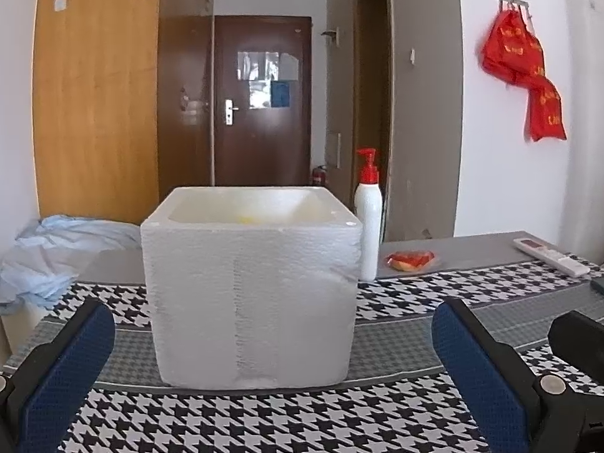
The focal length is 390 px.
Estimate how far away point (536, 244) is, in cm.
63.1
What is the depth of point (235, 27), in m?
3.777
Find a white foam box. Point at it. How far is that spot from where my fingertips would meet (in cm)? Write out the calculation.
Where the fingertips would meet: pixel (271, 290), depth: about 13.1 cm
White foam box: pixel (250, 272), depth: about 29.8 cm
Ahead = object depth - fingertip depth = 29.8 - 13.1 = 16.7 cm
Right of the fingertips: about -1.7 cm
Down from the fingertips: about 3.0 cm
Distance = sqrt(ahead^2 + right^2 + down^2) = sqrt(16.7^2 + (-1.7)^2 + 3.0^2) = 17.1 cm
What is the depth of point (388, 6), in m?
2.162
